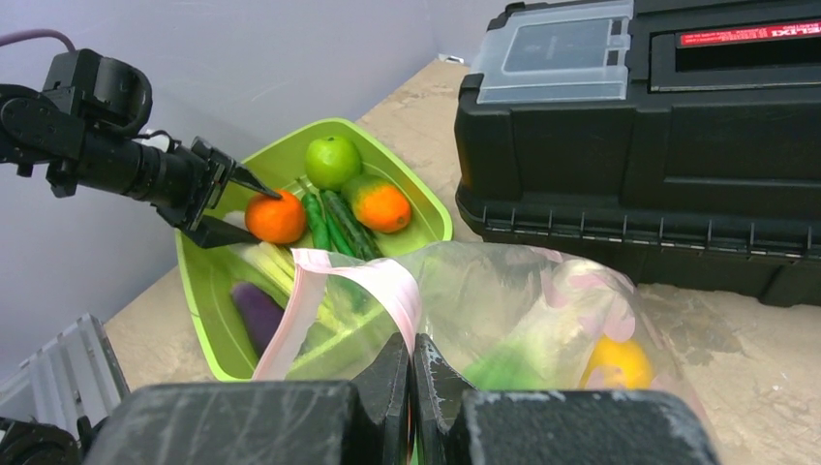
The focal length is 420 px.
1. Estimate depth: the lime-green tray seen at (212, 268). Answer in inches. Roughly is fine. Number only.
21
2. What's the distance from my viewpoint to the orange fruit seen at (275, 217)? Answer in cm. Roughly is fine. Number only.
53
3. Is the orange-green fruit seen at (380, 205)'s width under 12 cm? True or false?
True
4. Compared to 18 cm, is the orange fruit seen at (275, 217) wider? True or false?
False
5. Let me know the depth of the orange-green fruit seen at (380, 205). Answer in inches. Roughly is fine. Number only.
20
